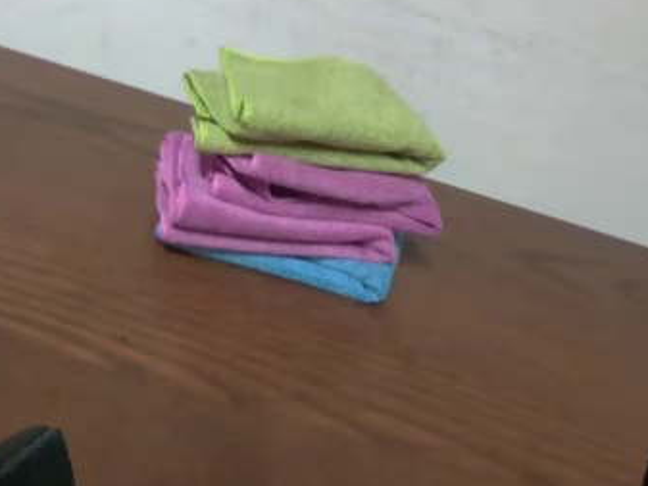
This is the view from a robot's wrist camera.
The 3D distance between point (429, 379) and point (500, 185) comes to 0.330 m.
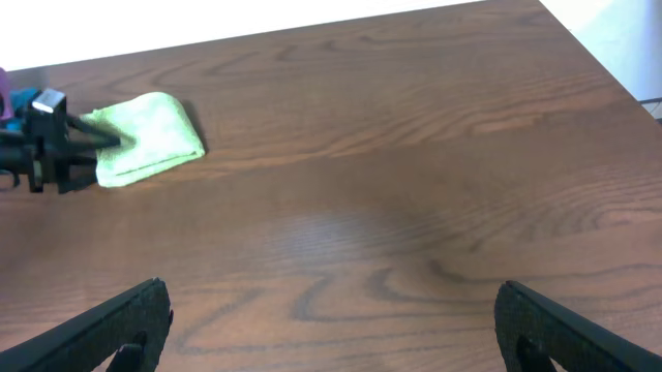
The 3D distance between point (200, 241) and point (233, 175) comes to 0.108 m.
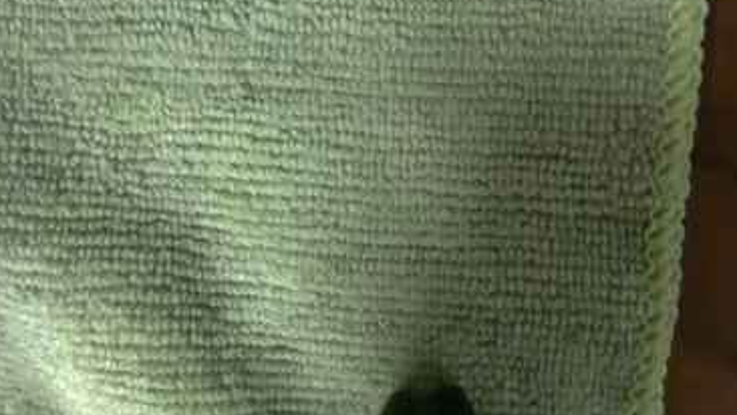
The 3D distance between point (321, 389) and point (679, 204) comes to 0.057 m.
